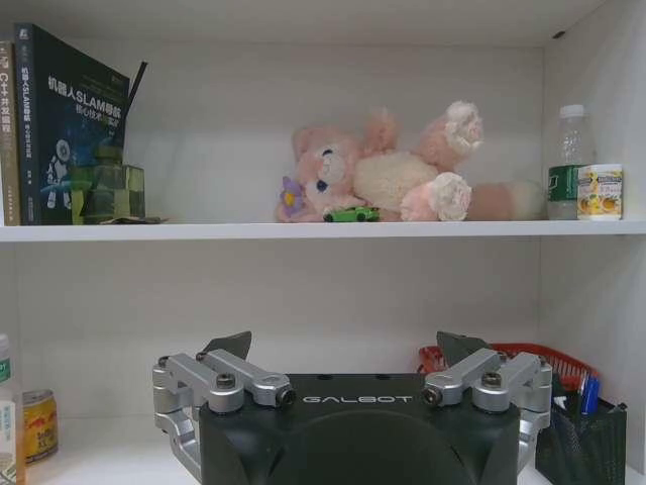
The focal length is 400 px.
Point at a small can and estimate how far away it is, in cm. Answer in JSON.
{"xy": [38, 404], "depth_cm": 57.7}
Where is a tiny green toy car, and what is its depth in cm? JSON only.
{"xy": [355, 214], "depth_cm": 55.5}
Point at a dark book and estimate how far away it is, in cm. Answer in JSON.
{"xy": [73, 98], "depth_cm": 57.0}
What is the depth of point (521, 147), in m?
0.740
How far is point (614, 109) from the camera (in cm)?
57.2
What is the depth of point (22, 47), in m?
0.499
